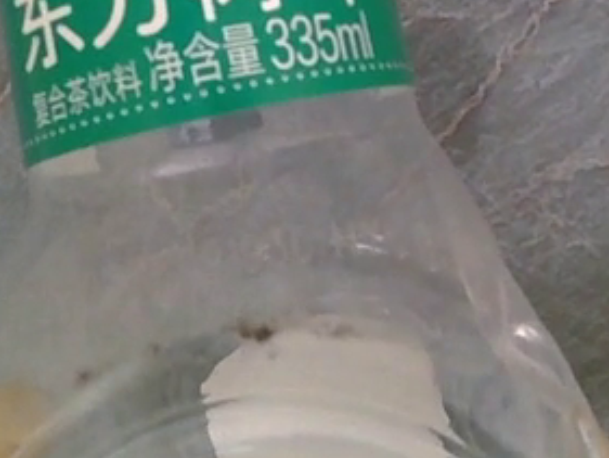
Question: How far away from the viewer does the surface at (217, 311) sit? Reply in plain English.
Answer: About 65 mm.

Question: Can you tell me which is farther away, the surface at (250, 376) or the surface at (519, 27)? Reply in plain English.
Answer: That's the surface at (519, 27).

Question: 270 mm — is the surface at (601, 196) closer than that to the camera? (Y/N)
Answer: Y.

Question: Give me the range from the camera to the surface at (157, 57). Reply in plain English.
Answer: 72 mm from the camera.

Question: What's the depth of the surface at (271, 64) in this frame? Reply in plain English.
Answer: Estimated at 73 mm.

